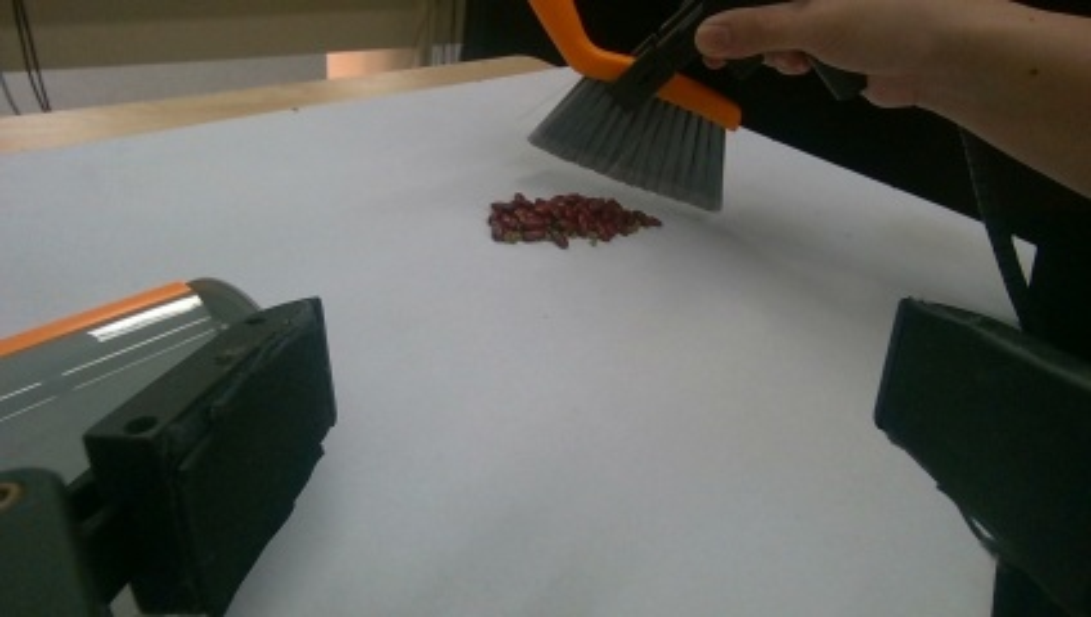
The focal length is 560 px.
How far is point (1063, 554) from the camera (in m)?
0.064
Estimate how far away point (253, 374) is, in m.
0.068
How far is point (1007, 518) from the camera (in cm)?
7.0
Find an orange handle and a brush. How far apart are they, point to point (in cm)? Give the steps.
Orange handle: pixel (595, 62), depth ≈ 35.7 cm
Brush: pixel (639, 124), depth ≈ 37.0 cm
Gap across the image ≈ 4.6 cm
Depth gap = 37.0 - 35.7 = 1.3 cm
Total distance = √(gap across the image² + depth gap²) = √(4.6² + 1.3²) = 4.8 cm
